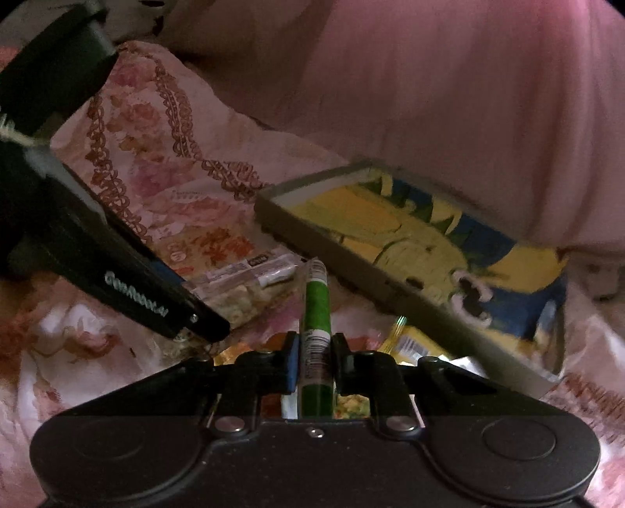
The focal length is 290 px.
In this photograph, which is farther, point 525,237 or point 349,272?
point 525,237

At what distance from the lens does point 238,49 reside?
0.647 m

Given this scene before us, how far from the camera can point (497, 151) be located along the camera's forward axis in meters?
0.426

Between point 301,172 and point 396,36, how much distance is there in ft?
1.262

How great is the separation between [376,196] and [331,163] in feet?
0.317

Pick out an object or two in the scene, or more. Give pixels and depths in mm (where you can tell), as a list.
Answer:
- pink pillow [430, 97]: 484 mm
- bar [242, 279]
- cartoon-printed box tray [332, 250]: 271 mm
- green stick snack [316, 313]: 138 mm
- yellow sachet [414, 344]: 199 mm

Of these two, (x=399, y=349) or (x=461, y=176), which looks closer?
(x=399, y=349)

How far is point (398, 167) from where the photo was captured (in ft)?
1.710

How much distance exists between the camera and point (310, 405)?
0.098m

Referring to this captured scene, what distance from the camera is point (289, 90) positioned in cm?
64.5

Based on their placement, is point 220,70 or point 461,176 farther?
point 220,70

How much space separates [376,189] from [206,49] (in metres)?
0.722

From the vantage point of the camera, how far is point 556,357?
0.191 meters

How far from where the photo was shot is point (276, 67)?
2.140 ft

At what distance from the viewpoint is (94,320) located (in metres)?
0.181

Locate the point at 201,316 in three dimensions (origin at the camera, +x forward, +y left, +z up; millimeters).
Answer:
(145, 60, -24)

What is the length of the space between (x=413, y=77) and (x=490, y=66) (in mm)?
168

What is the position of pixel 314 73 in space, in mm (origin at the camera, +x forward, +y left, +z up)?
(574, 3, 463)
